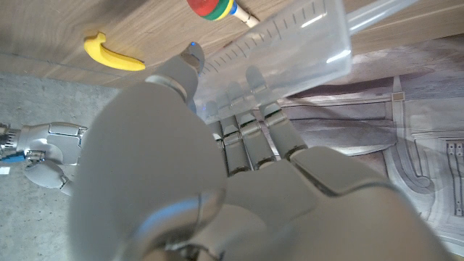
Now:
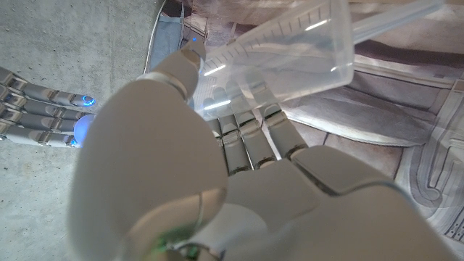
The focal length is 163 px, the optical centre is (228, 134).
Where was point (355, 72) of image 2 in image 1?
[322, 107]
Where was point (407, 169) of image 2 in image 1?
[393, 166]
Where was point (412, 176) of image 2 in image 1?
[400, 171]
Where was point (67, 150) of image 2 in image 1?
hidden
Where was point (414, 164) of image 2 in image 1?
[396, 161]
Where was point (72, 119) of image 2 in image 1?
hidden
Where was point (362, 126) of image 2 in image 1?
[344, 143]
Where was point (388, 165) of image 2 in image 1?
[378, 168]
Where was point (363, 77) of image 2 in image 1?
[330, 109]
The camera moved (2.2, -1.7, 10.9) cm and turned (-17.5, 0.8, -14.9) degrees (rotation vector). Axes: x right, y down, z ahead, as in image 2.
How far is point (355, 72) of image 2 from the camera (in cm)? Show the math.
Same point in image 1: (322, 107)
Lens distortion: small, but non-square pixels can throw off triangulation
Depth ≈ 43.2 cm
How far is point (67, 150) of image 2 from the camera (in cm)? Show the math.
Same point in image 1: hidden, so can't triangulate
Depth ≈ 74.1 cm
